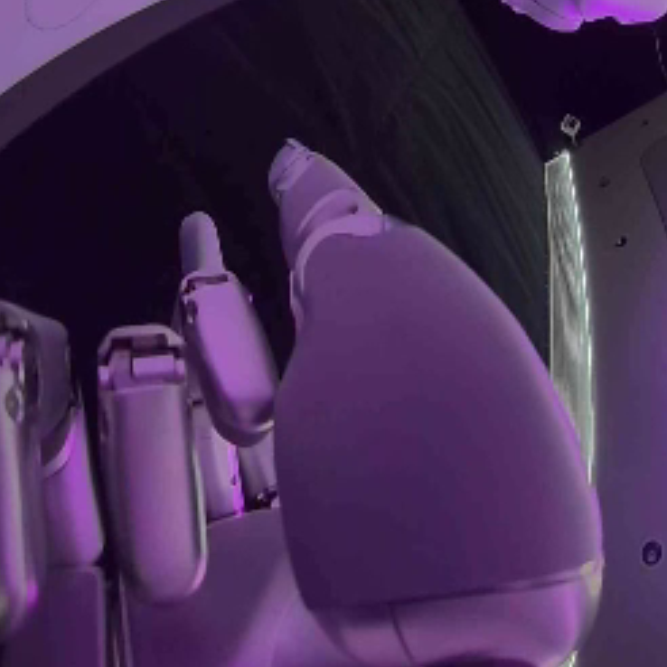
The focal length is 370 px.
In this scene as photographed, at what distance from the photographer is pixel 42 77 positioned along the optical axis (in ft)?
0.588

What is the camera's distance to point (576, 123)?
246.2cm

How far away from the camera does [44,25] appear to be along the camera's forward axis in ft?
0.443

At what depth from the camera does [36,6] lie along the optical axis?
11.9 centimetres

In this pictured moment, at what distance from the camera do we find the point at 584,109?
2.370 meters
